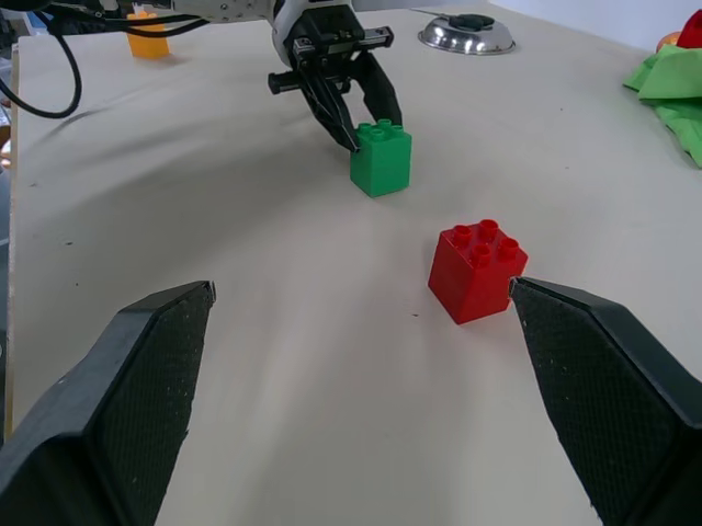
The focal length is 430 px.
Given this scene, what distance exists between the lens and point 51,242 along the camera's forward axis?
0.27m

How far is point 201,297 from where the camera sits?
96mm

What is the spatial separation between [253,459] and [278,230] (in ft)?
0.48

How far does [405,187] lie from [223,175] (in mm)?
136

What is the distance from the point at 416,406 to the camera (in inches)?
7.30

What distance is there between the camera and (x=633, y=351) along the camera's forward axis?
6.6 centimetres

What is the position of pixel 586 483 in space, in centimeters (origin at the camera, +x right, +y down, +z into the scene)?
(4.1, 3.9, 7.3)

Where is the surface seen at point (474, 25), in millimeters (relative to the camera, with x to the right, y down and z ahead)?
(184, -332, 617)

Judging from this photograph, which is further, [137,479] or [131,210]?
[131,210]

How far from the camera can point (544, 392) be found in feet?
0.29

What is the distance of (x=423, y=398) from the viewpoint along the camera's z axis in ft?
0.62

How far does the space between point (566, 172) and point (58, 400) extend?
0.37 metres

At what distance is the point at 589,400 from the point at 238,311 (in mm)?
180

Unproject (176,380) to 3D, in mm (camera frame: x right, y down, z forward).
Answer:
(-31, 22, 79)

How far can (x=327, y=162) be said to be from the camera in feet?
1.13

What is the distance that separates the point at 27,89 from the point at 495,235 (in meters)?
0.47

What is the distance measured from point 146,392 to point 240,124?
36.1cm

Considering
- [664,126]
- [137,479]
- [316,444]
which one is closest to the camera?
[137,479]

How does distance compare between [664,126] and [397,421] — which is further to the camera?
[664,126]

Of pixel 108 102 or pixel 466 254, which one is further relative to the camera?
pixel 108 102

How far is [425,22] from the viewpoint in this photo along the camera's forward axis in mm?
725

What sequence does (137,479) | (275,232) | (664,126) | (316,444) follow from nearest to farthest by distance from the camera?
(137,479), (316,444), (275,232), (664,126)

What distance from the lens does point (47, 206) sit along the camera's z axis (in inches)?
11.66
